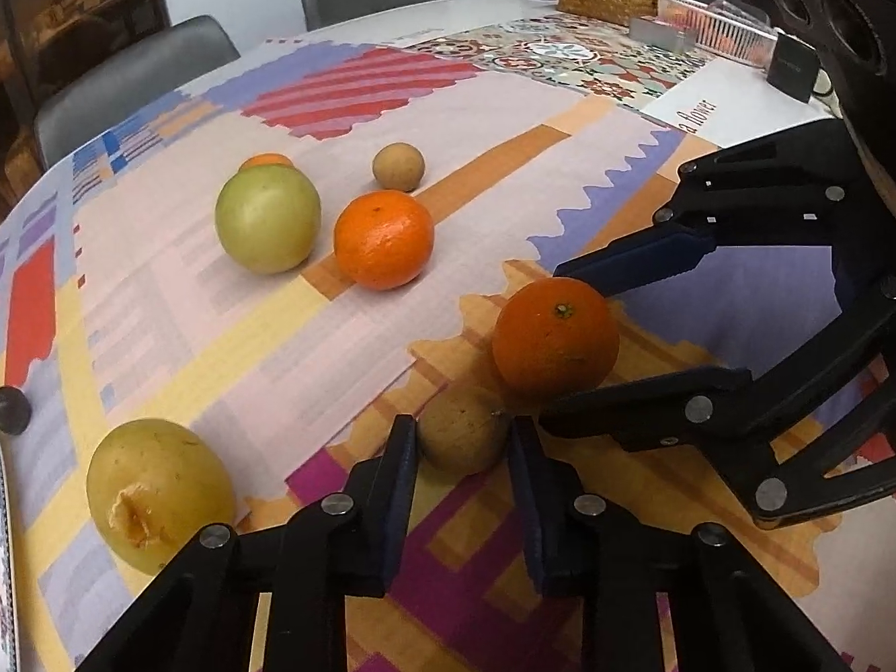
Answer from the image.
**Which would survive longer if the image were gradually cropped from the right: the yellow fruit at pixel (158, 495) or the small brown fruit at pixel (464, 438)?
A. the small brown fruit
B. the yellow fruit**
B

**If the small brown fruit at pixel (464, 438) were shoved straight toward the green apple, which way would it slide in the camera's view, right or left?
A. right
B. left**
B

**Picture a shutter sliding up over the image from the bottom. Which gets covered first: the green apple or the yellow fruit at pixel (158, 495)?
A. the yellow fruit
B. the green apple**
A

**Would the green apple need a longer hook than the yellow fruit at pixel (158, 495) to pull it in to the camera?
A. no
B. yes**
B

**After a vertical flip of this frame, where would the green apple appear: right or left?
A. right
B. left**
B

